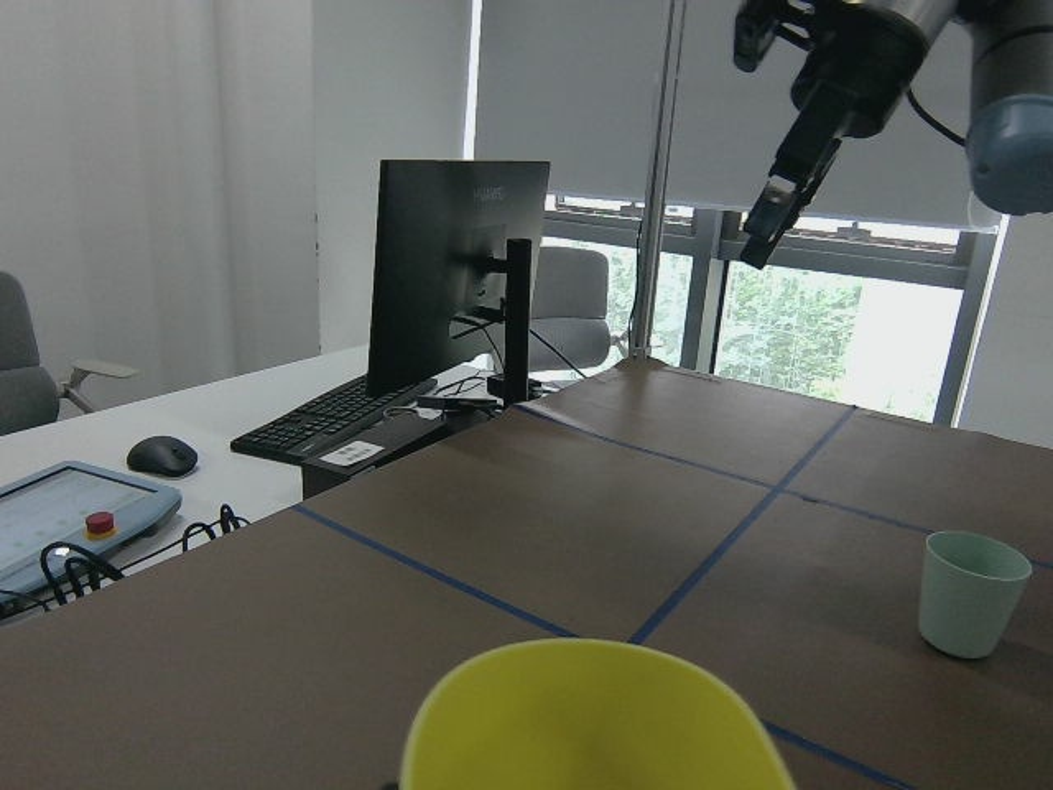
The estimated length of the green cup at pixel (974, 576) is ten centimetres.
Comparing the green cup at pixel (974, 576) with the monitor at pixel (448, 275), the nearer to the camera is the green cup.
